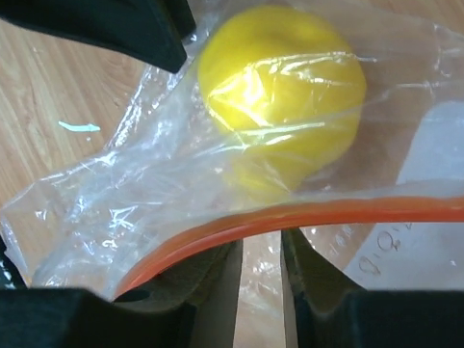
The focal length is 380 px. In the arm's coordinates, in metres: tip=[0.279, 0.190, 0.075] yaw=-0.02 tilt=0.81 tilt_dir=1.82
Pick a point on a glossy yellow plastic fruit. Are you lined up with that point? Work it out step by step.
Glossy yellow plastic fruit: at (283, 81)
Where the gripper would land, going straight down: (295, 204)
Error right in the picture ≈ 0.009 m (as if seen from straight overhead; perspective puts the point's pixel left of the landing spot)
Error up in the picture ≈ 0.057 m
Picture right, in the arm's axes = (cos(yaw), sin(yaw)) = (cos(-0.02), sin(-0.02)) = (1.000, -0.020)
Picture up, in the arm's axes = (-sin(yaw), cos(yaw)) = (0.020, 1.000)
Move = error right · picture right + error up · picture up = 0.009 · (1.000, -0.020) + 0.057 · (0.020, 1.000) = (0.010, 0.057) m
New position = tip + move = (0.279, 0.190) + (0.010, 0.057) = (0.289, 0.247) m
Length of the move = √(0.010² + 0.057²) = 0.058 m
Lined up (within 0.02 m)? 0.058 ≥ 0.02, so no
